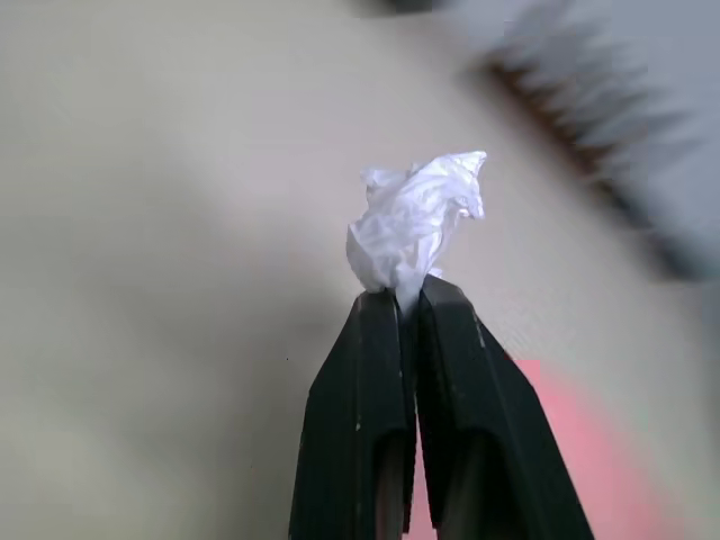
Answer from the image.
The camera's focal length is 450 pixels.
1. Checking: how far is the small crumpled white wad at pixel x=413, y=224 from my camera right now? Answer in centimetres. Digits only.
8.8
2. Is the distance from the camera to the point at x=422, y=249 smaller than the distance from the camera to the point at x=323, y=417? Yes or no?
no
3. Say the depth of the point at x=370, y=243. Answer in centimetres. Digits only.
8.6
4. depth from camera for the point at x=447, y=199
Answer in centimetres. Digits only.
9.5
5. I'd like the distance from the camera to the point at x=357, y=226. Answer in centimetres. Digits only.
9.2
